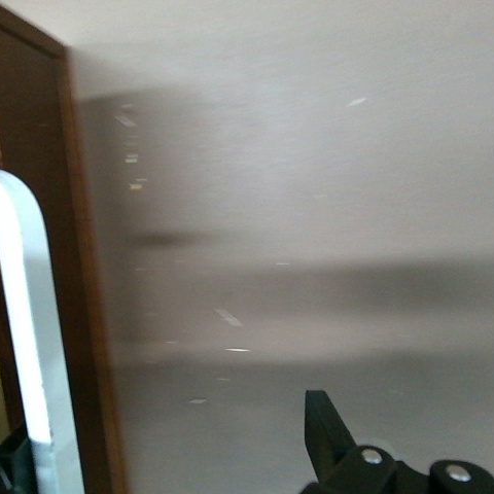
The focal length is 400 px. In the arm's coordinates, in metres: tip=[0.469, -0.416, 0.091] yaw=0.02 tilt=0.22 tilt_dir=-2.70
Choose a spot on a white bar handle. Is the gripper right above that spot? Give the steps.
White bar handle: pixel (28, 310)
Going straight down, the gripper lands at: (230, 320)
Offset right in the image ≈ -0.031 m
Offset up in the image ≈ 0.056 m
Image right, in the arm's axes = (cos(yaw), sin(yaw)) = (cos(0.02), sin(0.02)) = (1.000, 0.020)
Image up, in the arm's axes = (-sin(yaw), cos(yaw)) = (-0.020, 1.000)
Move = offset right * image right + offset up * image up = -0.031 * (1.000, 0.020) + 0.056 * (-0.020, 1.000) = (-0.032, 0.055) m
Target = tip + move = (0.469, -0.416) + (-0.032, 0.055) = (0.437, -0.361) m
Length of the move = sqrt((-0.032)^2 + 0.055^2) = 0.064 m
Lined up (within 0.02 m)? 0.064 >= 0.02, so no
